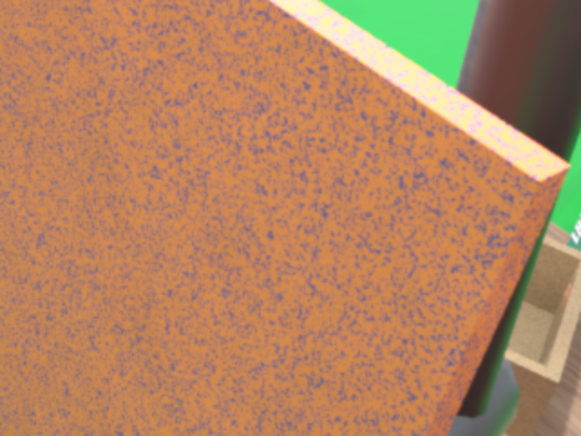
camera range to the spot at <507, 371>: 75.0cm
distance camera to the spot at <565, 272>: 108.8cm
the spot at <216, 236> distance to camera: 50.3cm
